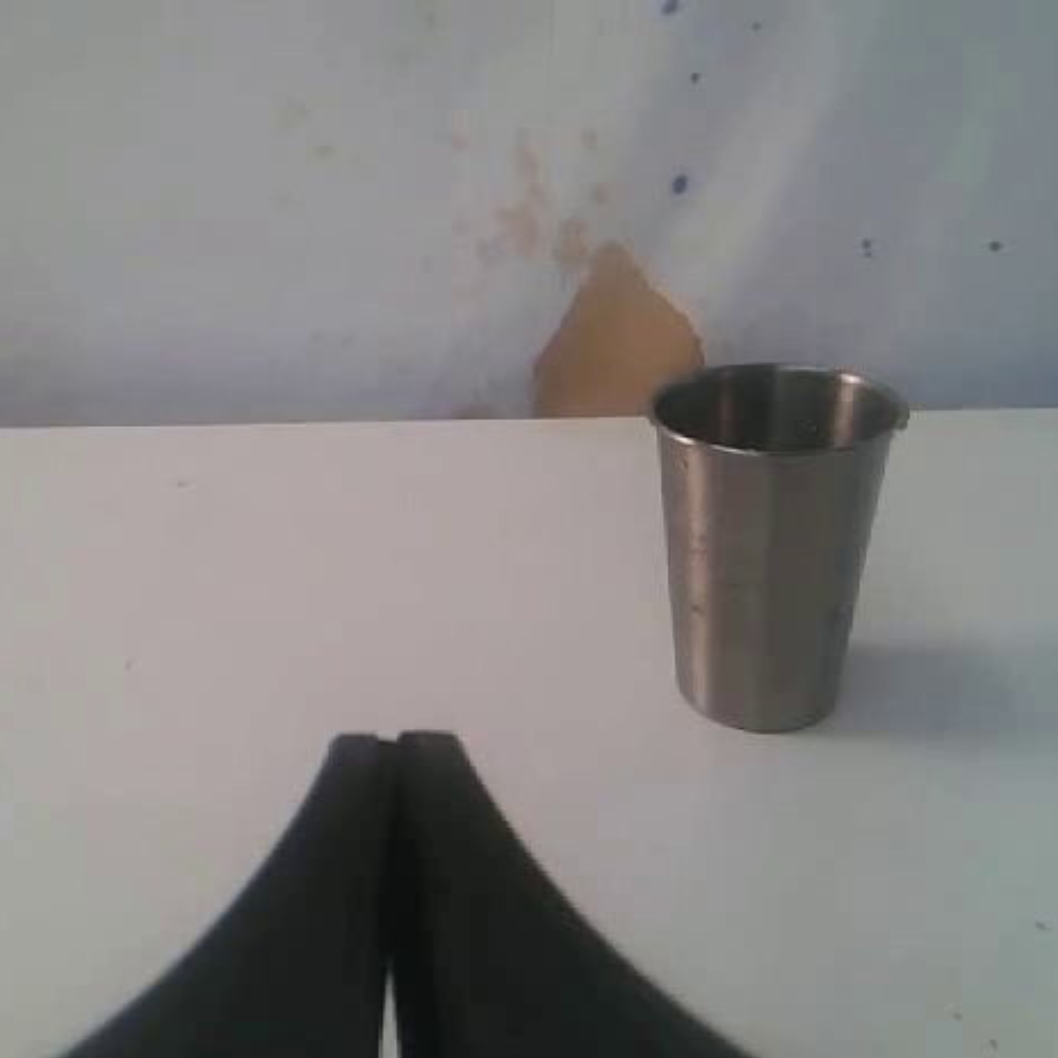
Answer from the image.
Could you estimate how far the steel tumbler is from the camera (cm)? Just the number. 38.9
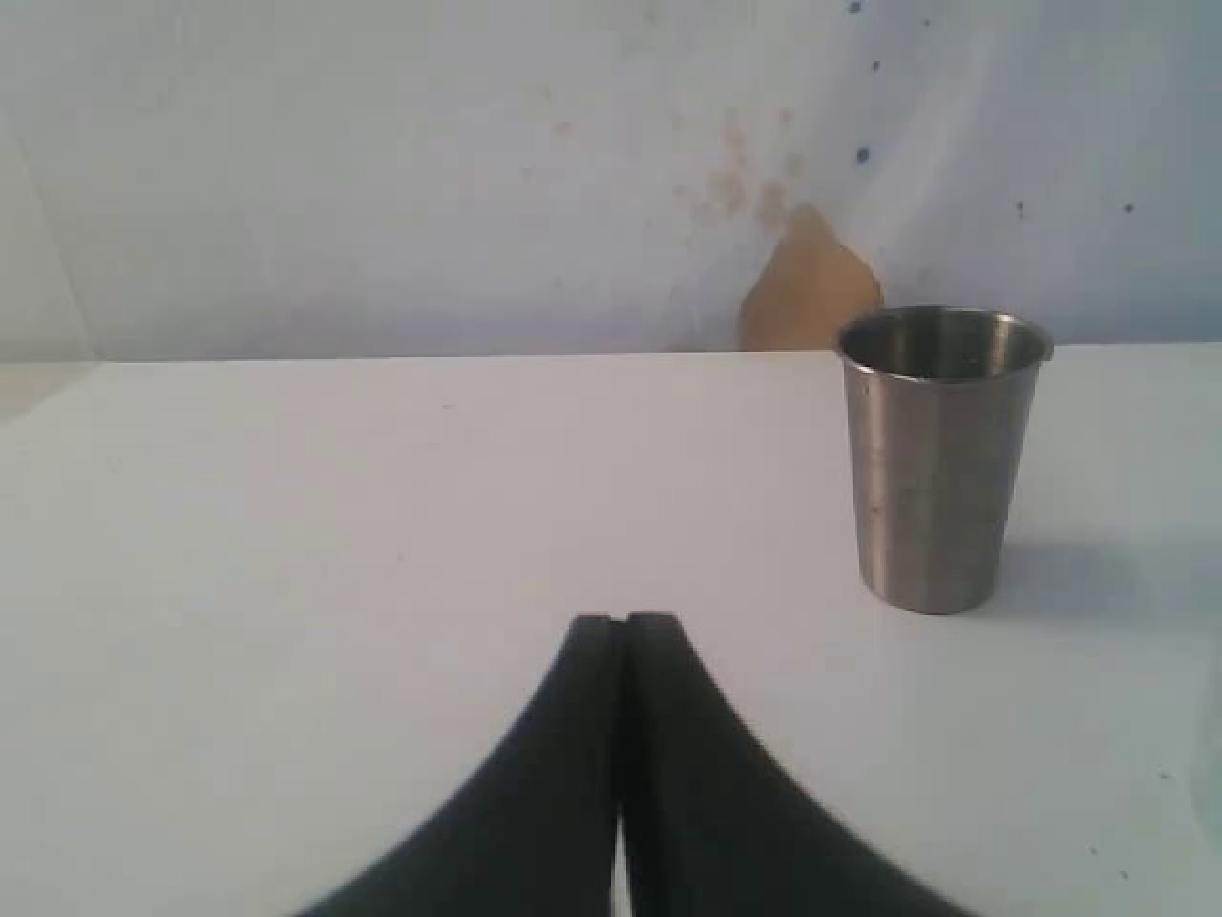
Could you estimate how far the steel tumbler is from the camera (cm)? Just the number. 38.7
